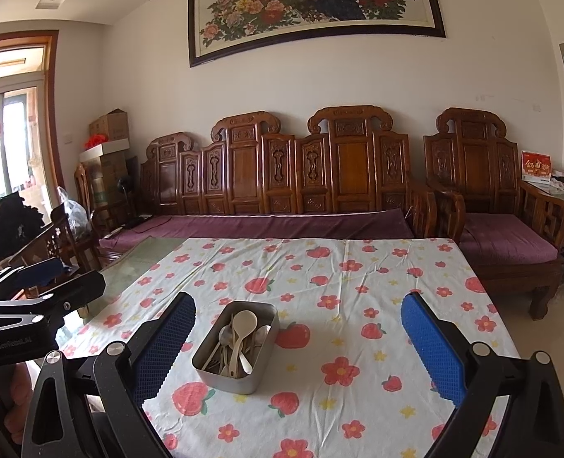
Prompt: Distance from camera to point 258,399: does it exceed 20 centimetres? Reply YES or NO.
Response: YES

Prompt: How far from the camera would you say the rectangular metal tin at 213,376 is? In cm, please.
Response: 37.3 centimetres

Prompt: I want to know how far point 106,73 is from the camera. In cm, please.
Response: 181.6 centimetres

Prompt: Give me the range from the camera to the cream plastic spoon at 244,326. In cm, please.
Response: 52.1 centimetres

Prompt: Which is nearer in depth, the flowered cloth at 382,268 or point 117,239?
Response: the flowered cloth at 382,268

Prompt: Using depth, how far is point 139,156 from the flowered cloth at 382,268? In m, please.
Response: 2.218 metres

